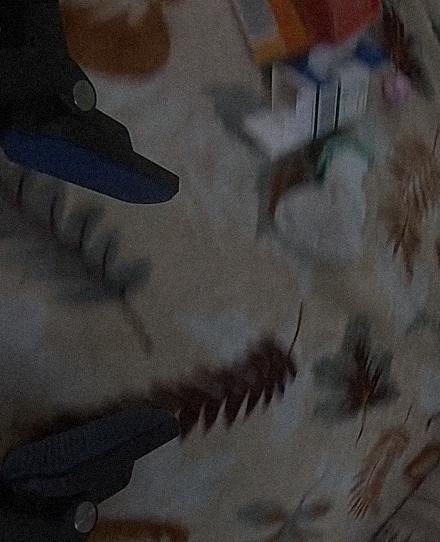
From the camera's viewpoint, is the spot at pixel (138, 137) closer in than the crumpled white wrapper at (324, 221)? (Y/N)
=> Y
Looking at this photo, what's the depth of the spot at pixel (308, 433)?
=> Around 36.8 cm.
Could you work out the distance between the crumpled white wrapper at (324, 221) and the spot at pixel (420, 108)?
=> It comes to 23.7 cm.
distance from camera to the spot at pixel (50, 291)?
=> I'd say 20.6 cm.
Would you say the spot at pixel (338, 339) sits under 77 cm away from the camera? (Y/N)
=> Y
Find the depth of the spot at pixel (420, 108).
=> Roughly 40.5 cm.
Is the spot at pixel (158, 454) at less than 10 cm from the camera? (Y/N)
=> N
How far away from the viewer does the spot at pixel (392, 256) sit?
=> It's about 40.9 cm away.
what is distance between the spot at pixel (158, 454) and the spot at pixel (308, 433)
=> ~16.4 cm
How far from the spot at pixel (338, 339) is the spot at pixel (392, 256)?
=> About 10.7 cm, straight-line.
